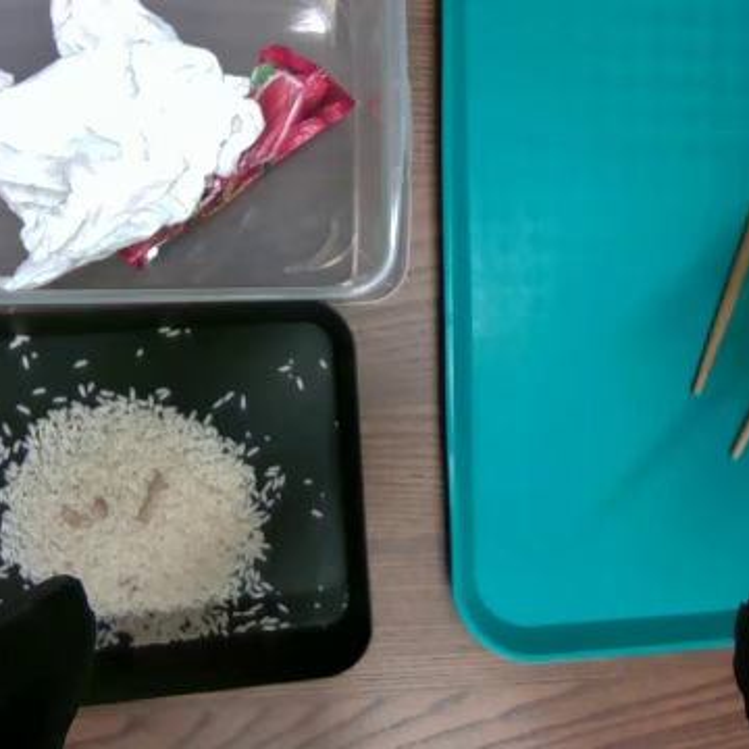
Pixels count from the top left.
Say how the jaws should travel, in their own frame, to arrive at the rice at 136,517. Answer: left: 14.7 cm / down: 14.8 cm / forward: 21.2 cm
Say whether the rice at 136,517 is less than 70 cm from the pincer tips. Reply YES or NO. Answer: YES
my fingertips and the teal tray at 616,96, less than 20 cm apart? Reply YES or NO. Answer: NO
